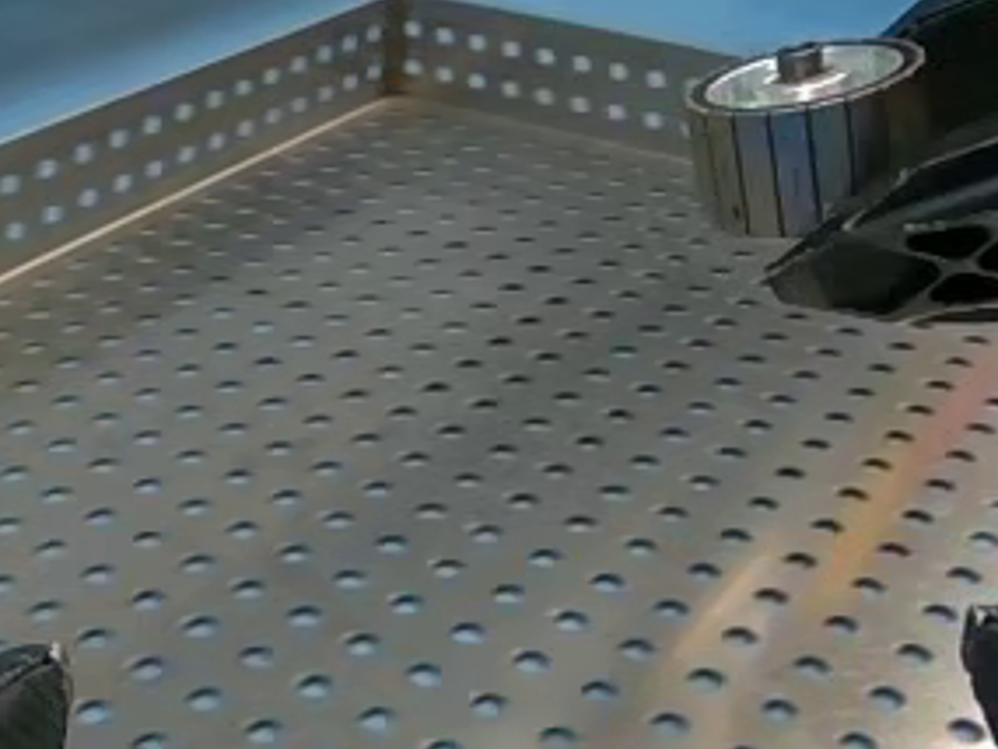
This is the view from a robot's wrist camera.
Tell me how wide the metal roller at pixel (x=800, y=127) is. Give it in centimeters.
3.1 centimetres
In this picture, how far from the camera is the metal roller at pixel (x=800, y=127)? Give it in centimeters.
18.9 centimetres
